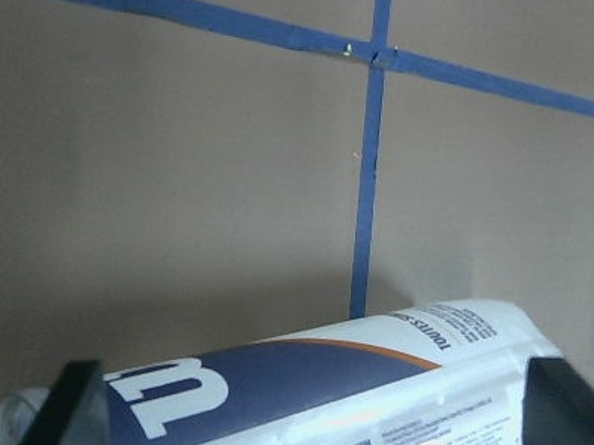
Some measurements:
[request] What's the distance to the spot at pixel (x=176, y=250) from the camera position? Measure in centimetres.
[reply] about 24.3 centimetres
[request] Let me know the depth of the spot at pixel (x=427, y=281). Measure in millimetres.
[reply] about 337 millimetres
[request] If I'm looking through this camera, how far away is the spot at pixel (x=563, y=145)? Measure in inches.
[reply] about 16.0 inches
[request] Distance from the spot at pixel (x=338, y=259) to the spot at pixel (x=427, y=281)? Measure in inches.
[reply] about 2.4 inches
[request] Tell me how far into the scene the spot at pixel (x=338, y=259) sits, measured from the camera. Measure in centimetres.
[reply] about 29.6 centimetres
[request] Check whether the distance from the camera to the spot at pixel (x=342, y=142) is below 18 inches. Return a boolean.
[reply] true
